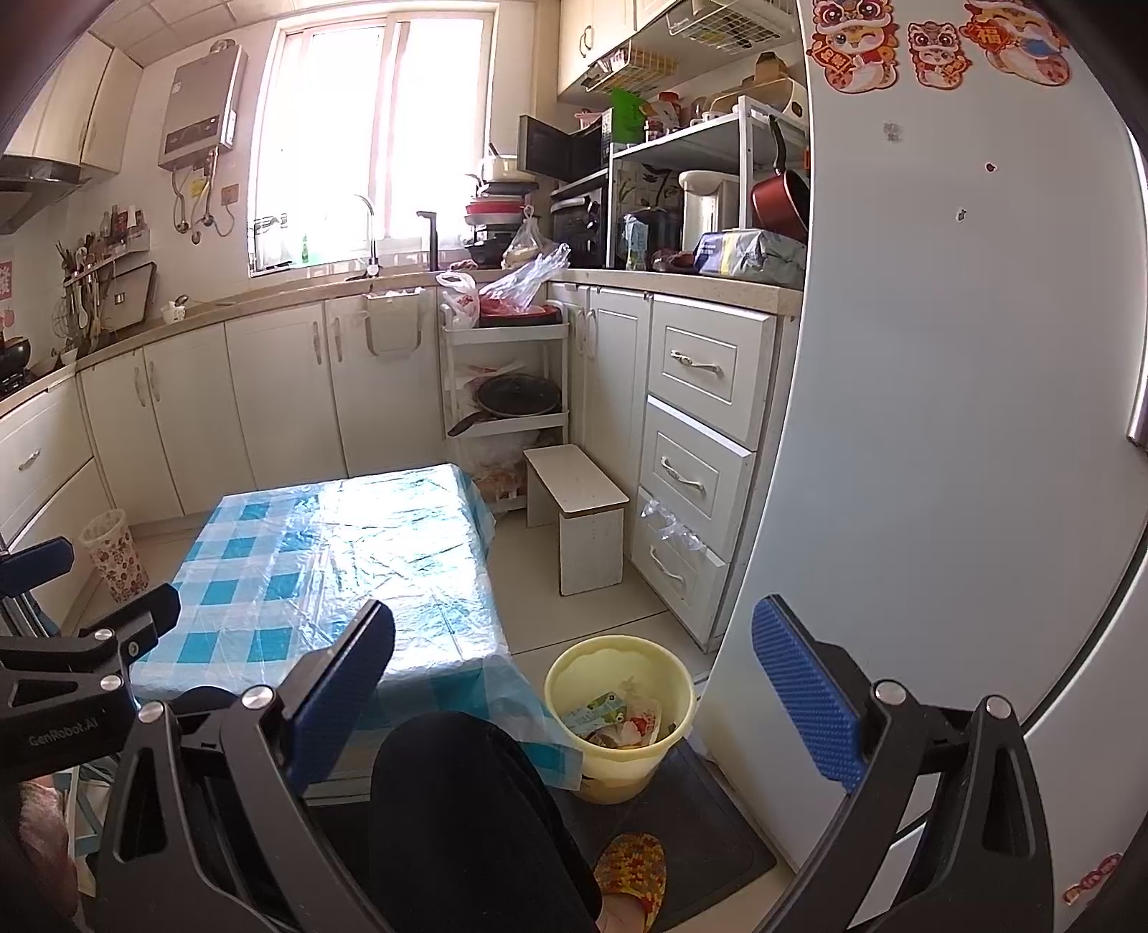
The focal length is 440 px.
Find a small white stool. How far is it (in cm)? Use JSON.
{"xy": [567, 490], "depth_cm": 110.9}
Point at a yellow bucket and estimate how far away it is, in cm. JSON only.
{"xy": [595, 665], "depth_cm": 67.4}
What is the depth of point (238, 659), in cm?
36.5
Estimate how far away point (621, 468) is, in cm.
112.3
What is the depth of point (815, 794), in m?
0.411
